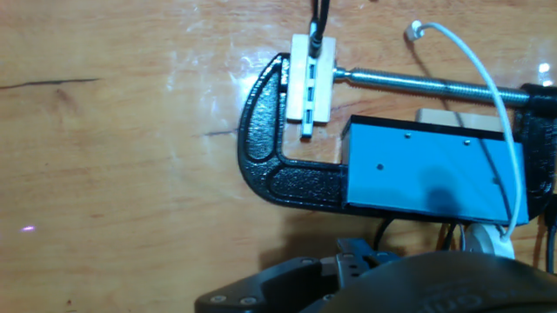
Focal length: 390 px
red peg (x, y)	can't see any red peg
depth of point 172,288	14.7 inches
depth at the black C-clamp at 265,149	14.2 inches
